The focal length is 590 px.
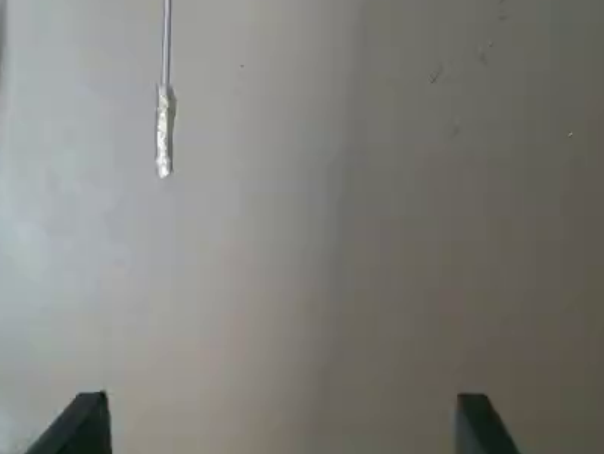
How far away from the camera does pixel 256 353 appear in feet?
2.10

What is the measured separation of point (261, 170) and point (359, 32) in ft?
0.56

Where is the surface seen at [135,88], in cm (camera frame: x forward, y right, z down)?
(59.8, -17.0, -14.2)

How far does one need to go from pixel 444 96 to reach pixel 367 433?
0.37m

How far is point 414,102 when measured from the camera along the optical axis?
0.57m

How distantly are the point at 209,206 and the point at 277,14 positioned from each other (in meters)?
0.21

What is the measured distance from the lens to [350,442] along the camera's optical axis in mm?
650

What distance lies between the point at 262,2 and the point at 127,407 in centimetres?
46.1

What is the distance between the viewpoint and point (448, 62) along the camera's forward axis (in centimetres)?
56.2

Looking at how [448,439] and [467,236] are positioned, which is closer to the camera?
[467,236]

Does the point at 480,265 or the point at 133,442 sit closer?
the point at 480,265

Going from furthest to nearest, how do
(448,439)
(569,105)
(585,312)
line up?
(448,439) > (585,312) > (569,105)

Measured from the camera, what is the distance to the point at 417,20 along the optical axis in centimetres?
55.7

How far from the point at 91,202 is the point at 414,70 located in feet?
1.19

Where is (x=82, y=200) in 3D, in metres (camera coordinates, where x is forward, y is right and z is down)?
(0.627, -0.232, -0.029)

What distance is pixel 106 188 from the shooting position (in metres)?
0.62

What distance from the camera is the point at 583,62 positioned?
1.799 feet

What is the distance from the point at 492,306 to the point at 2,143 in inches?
21.35

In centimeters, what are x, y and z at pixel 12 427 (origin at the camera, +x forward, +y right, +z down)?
(68.7, -32.9, 22.8)

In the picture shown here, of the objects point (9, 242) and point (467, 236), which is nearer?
point (467, 236)

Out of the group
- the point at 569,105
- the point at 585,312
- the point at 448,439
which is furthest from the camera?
the point at 448,439

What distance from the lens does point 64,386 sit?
671 millimetres

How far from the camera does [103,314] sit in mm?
650
